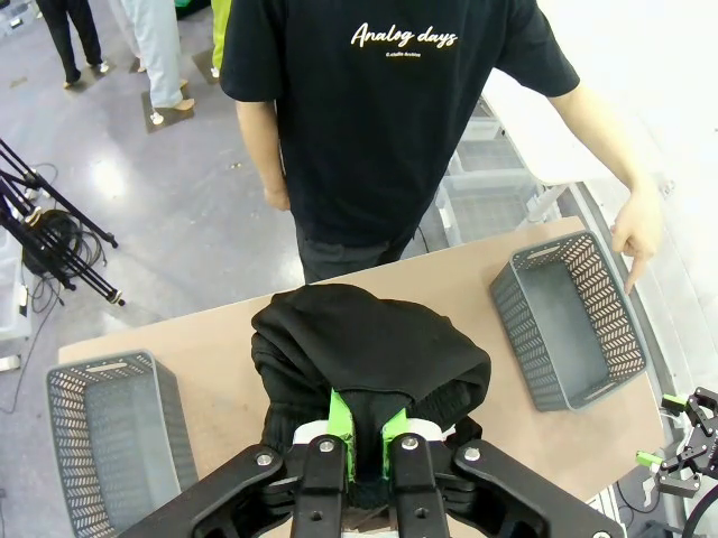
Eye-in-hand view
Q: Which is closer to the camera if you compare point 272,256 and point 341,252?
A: point 341,252
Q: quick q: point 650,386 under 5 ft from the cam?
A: Yep
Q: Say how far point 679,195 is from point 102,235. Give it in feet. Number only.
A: 8.3
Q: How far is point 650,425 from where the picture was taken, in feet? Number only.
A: 2.3
